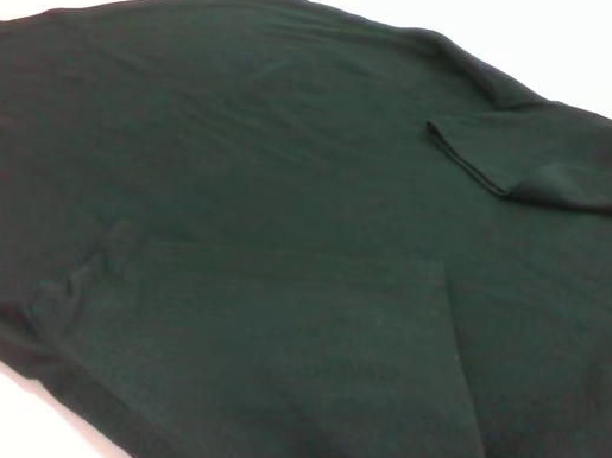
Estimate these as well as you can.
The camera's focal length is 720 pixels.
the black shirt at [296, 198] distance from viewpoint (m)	0.432
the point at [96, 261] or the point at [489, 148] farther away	point at [489, 148]
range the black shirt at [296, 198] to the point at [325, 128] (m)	0.102
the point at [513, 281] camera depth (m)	0.374
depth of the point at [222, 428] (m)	0.279
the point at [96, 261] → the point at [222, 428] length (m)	0.128
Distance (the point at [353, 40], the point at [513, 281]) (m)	0.371
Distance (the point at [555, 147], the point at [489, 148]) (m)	0.045
